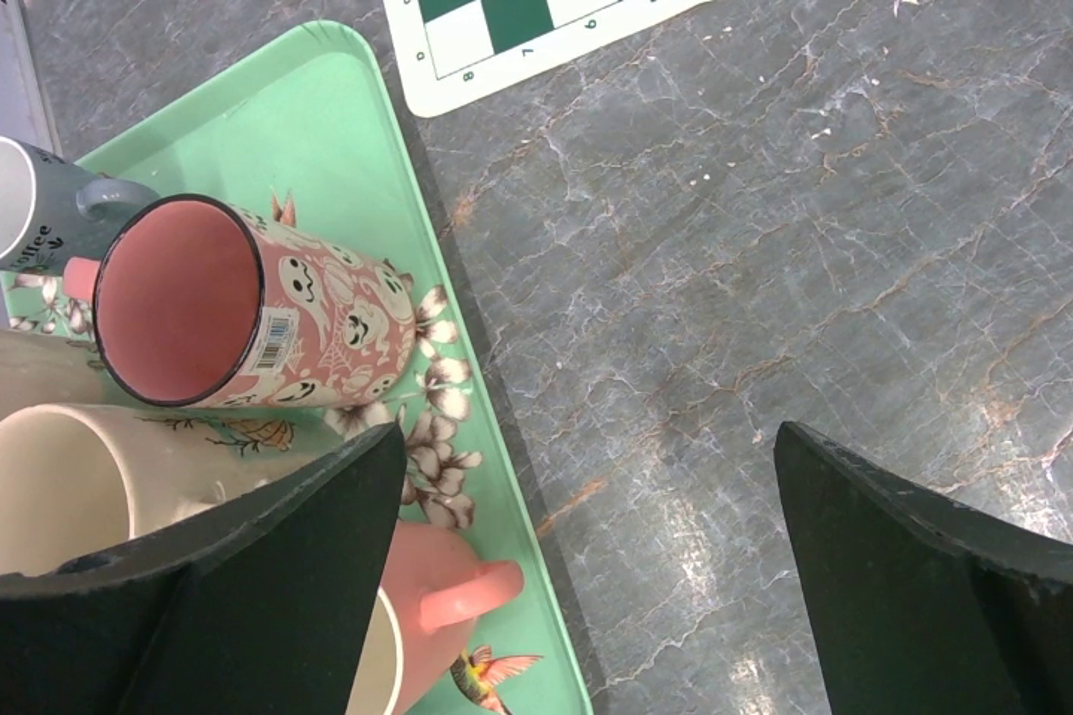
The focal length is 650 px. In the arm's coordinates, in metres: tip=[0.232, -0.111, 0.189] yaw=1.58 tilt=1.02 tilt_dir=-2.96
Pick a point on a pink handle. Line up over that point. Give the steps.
Pink handle: at (470, 599)
Going straight down, the gripper lands at: (689, 438)
Offset right in the image ≈ -0.073 m
Offset up in the image ≈ -0.060 m
Image right, in the arm's axes = (cos(yaw), sin(yaw)) = (cos(1.58), sin(1.58)) = (-0.009, 1.000)
Image up, in the arm's axes = (-sin(yaw), cos(yaw)) = (-1.000, -0.009)
Move = offset right × image right + offset up × image up = -0.073 × (-0.009, 1.000) + (-0.060) × (-1.000, -0.009) = (0.061, -0.072) m
Goal = tip + move = (0.232, -0.111) + (0.061, -0.072) = (0.293, -0.183) m
Length of the move = √(0.061² + (-0.072)²) = 0.094 m
Already lined up (within 0.02 m)? 0.094 ≥ 0.02, so no
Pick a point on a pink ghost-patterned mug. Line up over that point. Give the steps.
Pink ghost-patterned mug: at (312, 350)
Going straight down, the gripper lands at: (689, 438)
Offset right in the image ≈ -0.149 m
Offset up in the image ≈ 0.038 m
Image right, in the arm's axes = (cos(yaw), sin(yaw)) = (cos(1.58), sin(1.58)) = (-0.009, 1.000)
Image up, in the arm's axes = (-sin(yaw), cos(yaw)) = (-1.000, -0.009)
Move = offset right × image right + offset up × image up = -0.149 × (-0.009, 1.000) + 0.038 × (-1.000, -0.009) = (-0.037, -0.149) m
Goal = tip + move = (0.232, -0.111) + (-0.037, -0.149) = (0.195, -0.260) m
Length of the move = √((-0.037)² + (-0.149)²) = 0.154 m
Already lined up (within 0.02 m)? 0.154 ≥ 0.02, so no
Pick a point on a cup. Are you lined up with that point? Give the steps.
Cup: at (40, 212)
Going straight down, the gripper lands at: (689, 438)
Offset right in the image ≈ -0.313 m
Offset up in the image ≈ 0.116 m
Image right, in the arm's axes = (cos(yaw), sin(yaw)) = (cos(1.58), sin(1.58)) = (-0.009, 1.000)
Image up, in the arm's axes = (-sin(yaw), cos(yaw)) = (-1.000, -0.009)
Move = offset right × image right + offset up × image up = -0.313 × (-0.009, 1.000) + 0.116 × (-1.000, -0.009) = (-0.113, -0.314) m
Goal = tip + move = (0.232, -0.111) + (-0.113, -0.314) = (0.119, -0.425) m
Length of the move = √((-0.113)² + (-0.314)²) = 0.334 m
Lined up (within 0.02 m)? 0.334 ≥ 0.02, so no
